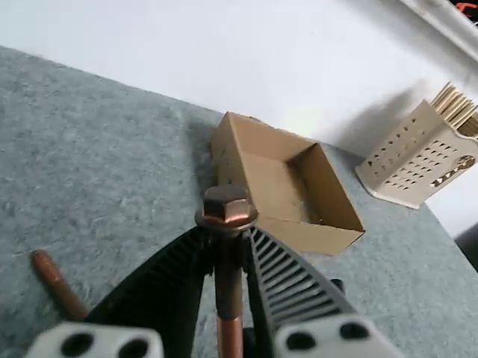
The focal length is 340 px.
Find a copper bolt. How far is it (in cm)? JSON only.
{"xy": [226, 210], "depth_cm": 10.3}
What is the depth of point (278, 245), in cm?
10.6
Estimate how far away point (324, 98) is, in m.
0.520
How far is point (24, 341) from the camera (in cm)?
19.8
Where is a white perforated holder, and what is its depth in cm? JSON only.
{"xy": [421, 154], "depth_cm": 50.3}
